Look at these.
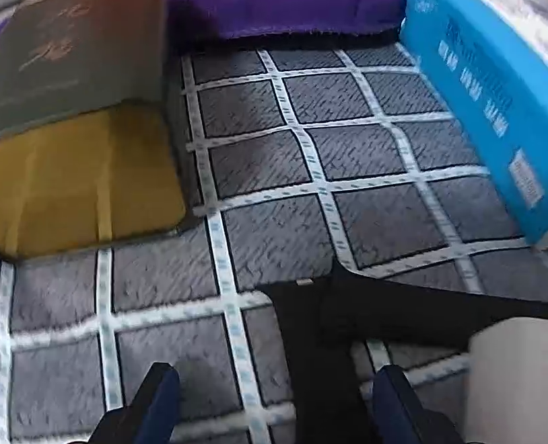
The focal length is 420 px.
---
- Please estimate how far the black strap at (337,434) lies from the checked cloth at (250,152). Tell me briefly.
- About 11.4 cm, straight-line.
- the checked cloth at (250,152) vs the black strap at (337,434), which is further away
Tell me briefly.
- The checked cloth is deeper.
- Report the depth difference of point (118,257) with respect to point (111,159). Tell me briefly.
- It's 2.9 cm farther away.
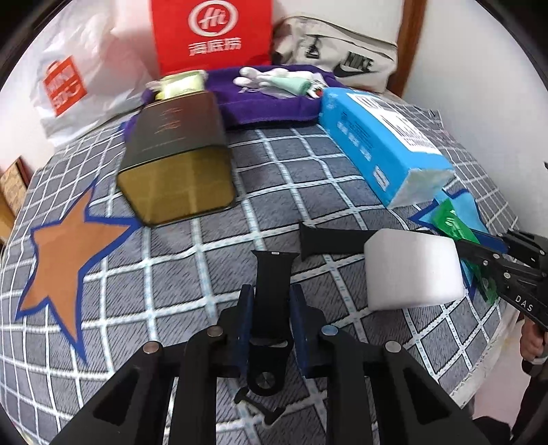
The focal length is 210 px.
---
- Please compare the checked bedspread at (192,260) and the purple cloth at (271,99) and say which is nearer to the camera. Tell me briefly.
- Closer: the checked bedspread
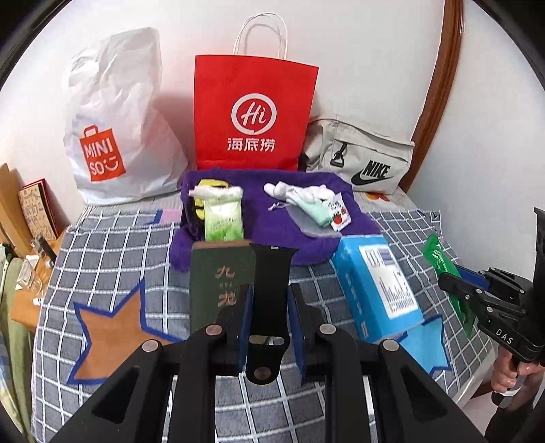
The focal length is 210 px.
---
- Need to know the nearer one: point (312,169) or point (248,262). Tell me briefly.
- It's point (248,262).
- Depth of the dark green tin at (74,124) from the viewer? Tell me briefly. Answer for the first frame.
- Roughly 9.9 cm from the viewpoint.
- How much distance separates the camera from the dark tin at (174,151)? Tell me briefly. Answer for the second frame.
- 10.8 cm, roughly.
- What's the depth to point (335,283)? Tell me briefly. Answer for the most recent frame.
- It's 30.5 cm away.
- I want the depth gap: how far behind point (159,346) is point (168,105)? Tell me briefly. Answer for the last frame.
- 30.4 cm.
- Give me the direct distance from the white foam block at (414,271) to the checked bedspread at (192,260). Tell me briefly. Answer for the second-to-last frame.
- I get 14.8 cm.
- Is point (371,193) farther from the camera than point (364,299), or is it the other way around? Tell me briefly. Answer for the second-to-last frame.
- It's point (371,193).
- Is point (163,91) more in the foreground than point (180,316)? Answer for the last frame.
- Nope.
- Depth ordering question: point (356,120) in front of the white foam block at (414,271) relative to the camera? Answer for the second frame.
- Nope.
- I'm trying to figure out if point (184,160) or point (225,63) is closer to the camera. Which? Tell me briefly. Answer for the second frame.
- Point (184,160) is the nearer one.
